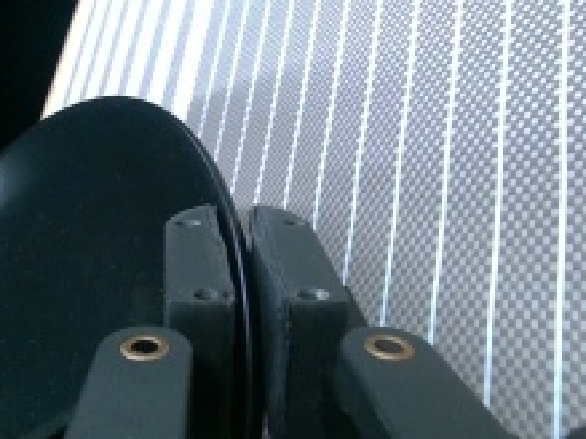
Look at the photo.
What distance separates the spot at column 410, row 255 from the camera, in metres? It's about 0.148 metres away.
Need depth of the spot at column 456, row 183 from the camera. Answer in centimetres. Maybe 14.7 centimetres.
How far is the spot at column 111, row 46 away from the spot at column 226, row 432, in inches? My estimate is 11.0 inches.
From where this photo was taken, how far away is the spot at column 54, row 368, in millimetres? Somewhere near 170 millimetres.
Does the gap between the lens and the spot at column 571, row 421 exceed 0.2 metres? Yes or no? no
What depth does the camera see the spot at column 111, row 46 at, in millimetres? Depth: 313 millimetres.
